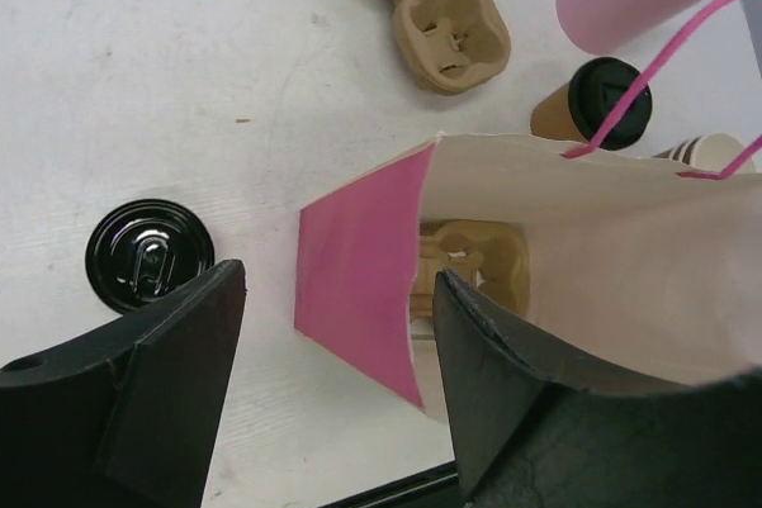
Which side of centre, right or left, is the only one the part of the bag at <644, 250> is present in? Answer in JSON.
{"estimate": "right"}
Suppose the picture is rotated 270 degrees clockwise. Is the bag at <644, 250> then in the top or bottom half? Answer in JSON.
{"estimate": "top"}
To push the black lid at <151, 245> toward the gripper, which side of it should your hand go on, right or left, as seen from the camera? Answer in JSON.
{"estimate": "left"}
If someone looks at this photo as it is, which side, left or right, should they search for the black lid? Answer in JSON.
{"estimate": "left"}
